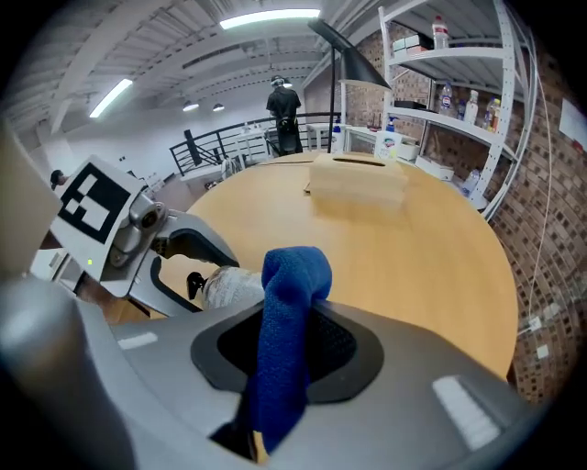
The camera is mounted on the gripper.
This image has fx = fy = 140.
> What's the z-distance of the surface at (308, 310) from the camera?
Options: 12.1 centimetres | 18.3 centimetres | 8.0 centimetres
8.0 centimetres
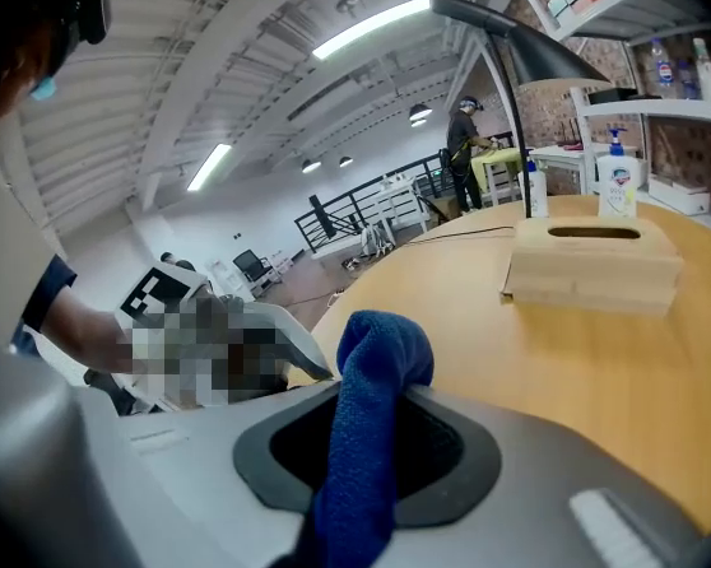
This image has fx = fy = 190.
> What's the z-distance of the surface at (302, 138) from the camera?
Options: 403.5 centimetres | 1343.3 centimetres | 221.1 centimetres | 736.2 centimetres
403.5 centimetres
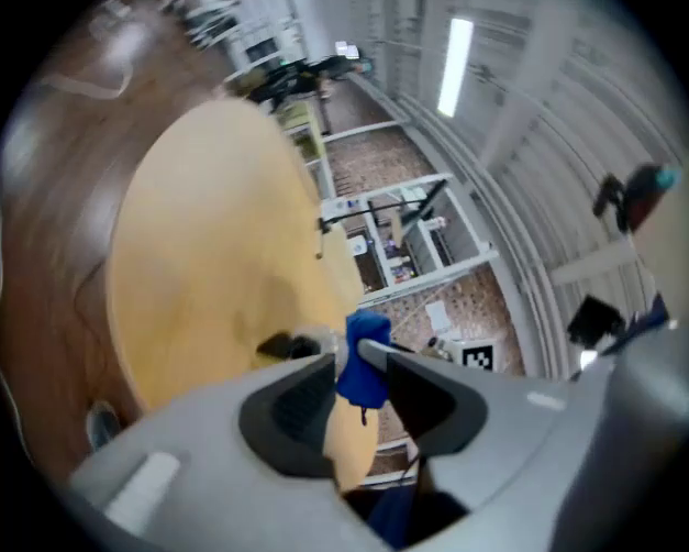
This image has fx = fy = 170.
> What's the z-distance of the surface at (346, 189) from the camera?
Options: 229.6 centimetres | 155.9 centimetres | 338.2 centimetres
229.6 centimetres
